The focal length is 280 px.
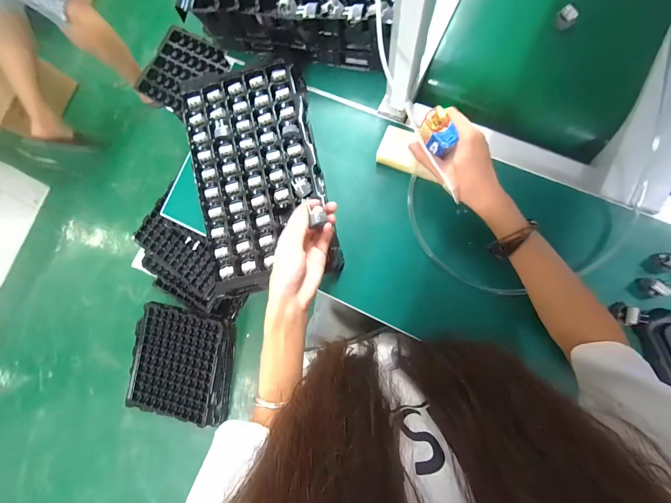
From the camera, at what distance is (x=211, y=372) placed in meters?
1.099

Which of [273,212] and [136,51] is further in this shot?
[136,51]

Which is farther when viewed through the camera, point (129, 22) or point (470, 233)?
point (129, 22)

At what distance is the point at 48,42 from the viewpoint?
42.34 inches

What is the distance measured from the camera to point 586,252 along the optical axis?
412mm

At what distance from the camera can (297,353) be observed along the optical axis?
35.7 cm

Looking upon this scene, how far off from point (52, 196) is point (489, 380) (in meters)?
1.787

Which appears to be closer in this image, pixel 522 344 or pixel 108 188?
pixel 522 344

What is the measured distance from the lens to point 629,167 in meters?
0.401

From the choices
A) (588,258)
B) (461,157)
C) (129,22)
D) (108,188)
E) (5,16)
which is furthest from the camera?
(129,22)

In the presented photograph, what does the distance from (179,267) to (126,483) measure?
1067 mm

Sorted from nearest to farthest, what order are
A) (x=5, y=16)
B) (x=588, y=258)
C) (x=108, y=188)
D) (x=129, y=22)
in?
1. (x=588, y=258)
2. (x=5, y=16)
3. (x=108, y=188)
4. (x=129, y=22)

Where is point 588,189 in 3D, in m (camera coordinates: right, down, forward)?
(0.375, -0.092, 0.422)

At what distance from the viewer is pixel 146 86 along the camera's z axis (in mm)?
758

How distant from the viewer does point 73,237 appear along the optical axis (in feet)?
4.374

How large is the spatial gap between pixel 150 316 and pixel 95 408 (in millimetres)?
626

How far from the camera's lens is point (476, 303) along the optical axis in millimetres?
420

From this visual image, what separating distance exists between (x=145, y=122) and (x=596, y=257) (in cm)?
181.0

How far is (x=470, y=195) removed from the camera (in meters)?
0.357

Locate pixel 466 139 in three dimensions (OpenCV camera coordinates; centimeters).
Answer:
(15.9, -13.7, 34.8)

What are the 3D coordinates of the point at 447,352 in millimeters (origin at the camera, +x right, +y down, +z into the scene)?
(169, 153, 430)

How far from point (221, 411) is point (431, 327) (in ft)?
3.410

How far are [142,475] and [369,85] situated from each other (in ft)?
5.933
